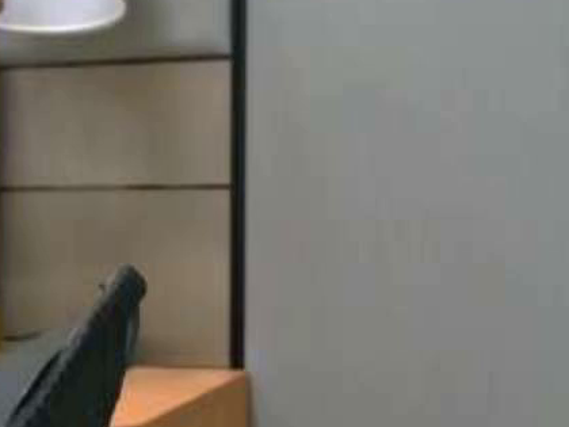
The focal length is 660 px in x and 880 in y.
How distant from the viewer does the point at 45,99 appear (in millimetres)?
1044

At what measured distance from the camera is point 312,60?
93.9cm

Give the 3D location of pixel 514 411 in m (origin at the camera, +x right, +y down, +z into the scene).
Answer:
(0.303, 0.195, 0.833)

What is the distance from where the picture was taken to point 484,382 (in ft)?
2.78

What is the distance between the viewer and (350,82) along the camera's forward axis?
36.37 inches

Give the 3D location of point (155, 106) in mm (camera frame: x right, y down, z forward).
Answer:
(-180, -111, 996)

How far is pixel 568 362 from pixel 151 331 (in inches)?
23.00

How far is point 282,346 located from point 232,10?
0.35m

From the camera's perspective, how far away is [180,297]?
3.211 ft

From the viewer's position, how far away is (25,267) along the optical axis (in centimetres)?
105.0

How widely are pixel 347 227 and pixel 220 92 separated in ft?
0.75

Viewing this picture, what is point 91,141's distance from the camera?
102.3cm

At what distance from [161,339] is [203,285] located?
87 millimetres

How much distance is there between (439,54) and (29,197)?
2.040 ft

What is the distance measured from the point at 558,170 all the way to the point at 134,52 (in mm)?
602

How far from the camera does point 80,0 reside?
3.028 feet

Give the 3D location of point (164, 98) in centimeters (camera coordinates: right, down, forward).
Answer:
(-16.6, -12.0, 99.1)

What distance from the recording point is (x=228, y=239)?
0.96 m
